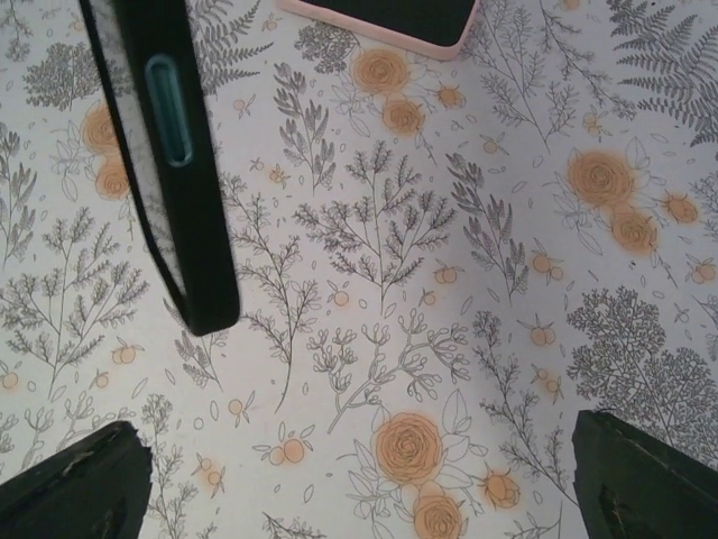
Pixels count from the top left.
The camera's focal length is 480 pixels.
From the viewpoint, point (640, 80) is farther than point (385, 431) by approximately eight centimetres.
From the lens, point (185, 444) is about twenty-seven centimetres away.
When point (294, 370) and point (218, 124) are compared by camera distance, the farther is point (218, 124).
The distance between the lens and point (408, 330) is thirty centimetres.
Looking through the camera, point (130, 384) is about twenty-eight centimetres away.
